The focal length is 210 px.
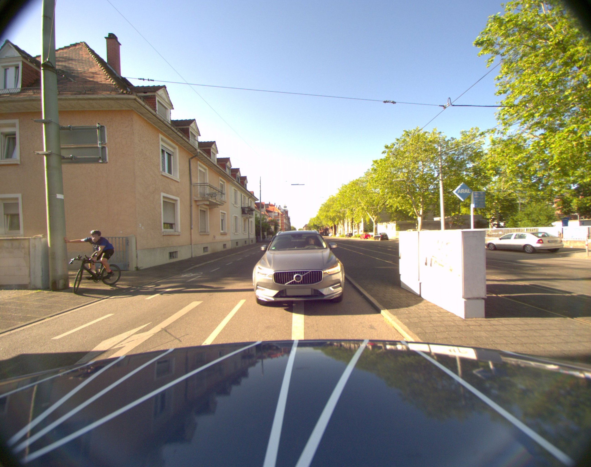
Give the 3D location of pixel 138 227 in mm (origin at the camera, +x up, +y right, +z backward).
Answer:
(371, -7211, -9471)

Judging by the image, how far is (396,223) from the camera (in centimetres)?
4277

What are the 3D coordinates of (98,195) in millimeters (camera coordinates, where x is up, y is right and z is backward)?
(1797, -8817, -9222)

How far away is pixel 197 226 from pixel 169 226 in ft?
7.90

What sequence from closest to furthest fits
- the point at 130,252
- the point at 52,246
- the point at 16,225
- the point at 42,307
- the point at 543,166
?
the point at 42,307 < the point at 52,246 < the point at 130,252 < the point at 16,225 < the point at 543,166

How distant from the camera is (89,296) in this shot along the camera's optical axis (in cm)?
599

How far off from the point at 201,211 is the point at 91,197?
7.06 m

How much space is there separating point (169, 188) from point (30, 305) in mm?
8065

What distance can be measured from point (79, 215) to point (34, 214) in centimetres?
203

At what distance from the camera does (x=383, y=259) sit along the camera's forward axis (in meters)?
11.3

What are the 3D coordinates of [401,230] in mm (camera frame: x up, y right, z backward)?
(1031, 22054, -43578)

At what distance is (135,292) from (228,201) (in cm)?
1612

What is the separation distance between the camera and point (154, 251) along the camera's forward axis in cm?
1042

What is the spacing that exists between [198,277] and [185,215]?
6.46 m

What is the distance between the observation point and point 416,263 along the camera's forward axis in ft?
14.7

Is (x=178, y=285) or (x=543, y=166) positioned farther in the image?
(x=543, y=166)

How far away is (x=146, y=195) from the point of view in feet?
32.9

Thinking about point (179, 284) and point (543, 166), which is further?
point (543, 166)

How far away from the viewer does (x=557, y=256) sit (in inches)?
492

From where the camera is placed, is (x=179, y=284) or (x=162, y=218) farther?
(x=162, y=218)

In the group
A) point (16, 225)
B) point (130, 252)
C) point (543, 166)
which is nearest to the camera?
point (130, 252)

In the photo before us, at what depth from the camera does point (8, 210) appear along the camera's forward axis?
946 centimetres

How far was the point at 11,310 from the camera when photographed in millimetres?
4836
